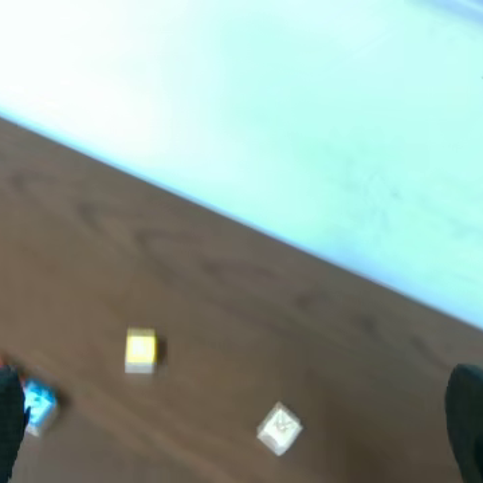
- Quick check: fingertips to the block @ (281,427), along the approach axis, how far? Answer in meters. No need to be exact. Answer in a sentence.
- The approach depth from the fingertips to the block @ (281,427) is about 0.25 meters.
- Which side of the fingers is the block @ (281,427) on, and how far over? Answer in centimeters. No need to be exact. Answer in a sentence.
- Seen from the wrist camera, the block @ (281,427) is offset from the fingertips by 5 centimeters right.
